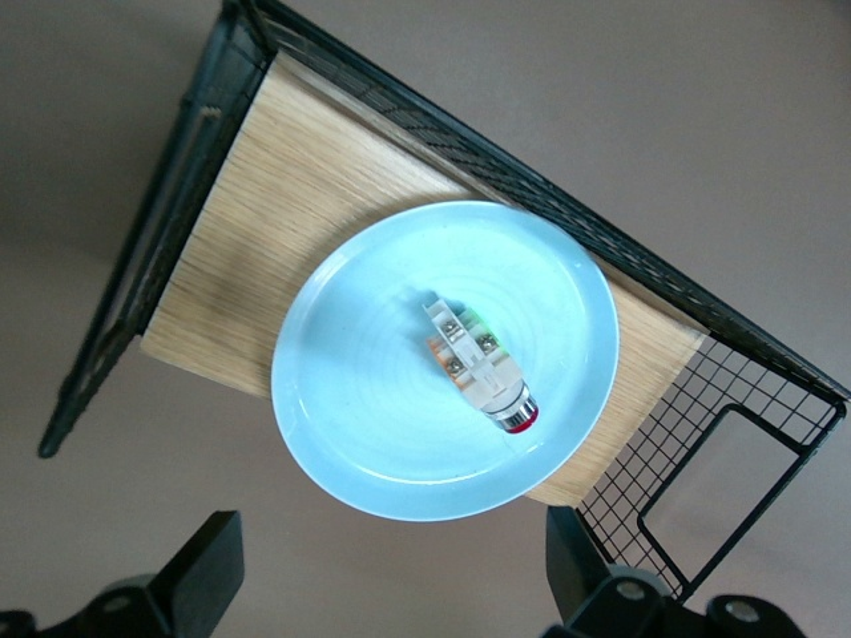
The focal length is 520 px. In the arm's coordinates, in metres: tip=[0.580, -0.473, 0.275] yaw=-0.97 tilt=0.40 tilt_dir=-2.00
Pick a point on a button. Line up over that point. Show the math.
Button: at (479, 368)
Spot straight below the gripper: (359, 353)
Gap right in the picture ~ 0.054 m
Gap up in the picture ~ 0.002 m
Picture right, in the arm's axes = (cos(yaw), sin(yaw)) = (cos(-0.97), sin(-0.97)) = (0.565, -0.825)
Picture up, in the arm's axes = (-sin(yaw), cos(yaw)) = (0.825, 0.565)
Move = gap right * picture right + gap up * picture up = 0.054 * (0.565, -0.825) + 0.002 * (0.825, 0.565) = (0.032, -0.043) m
Target = tip + move = (0.580, -0.473) + (0.032, -0.043) = (0.612, -0.516) m
Length of the move = sqrt(0.032**2 + (-0.043)**2) = 0.054 m
Lined up already (within 0.02 m)? 0.054 >= 0.02, so no
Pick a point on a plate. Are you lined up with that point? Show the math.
Plate: at (349, 400)
Spot straight below the gripper: (359, 353)
Gap right in the picture ~ -0.008 m
Gap up in the picture ~ -0.027 m
Picture right, in the arm's axes = (cos(yaw), sin(yaw)) = (cos(-0.97), sin(-0.97)) = (0.565, -0.825)
Picture up, in the arm's axes = (-sin(yaw), cos(yaw)) = (0.825, 0.565)
Move = gap right * picture right + gap up * picture up = -0.008 * (0.565, -0.825) + (-0.027) * (0.825, 0.565) = (-0.027, -0.009) m
Target = tip + move = (0.580, -0.473) + (-0.027, -0.009) = (0.553, -0.482) m
Length of the move = sqrt((-0.027)**2 + (-0.009)**2) = 0.028 m
Lined up (within 0.02 m)? 0.028 >= 0.02, so no
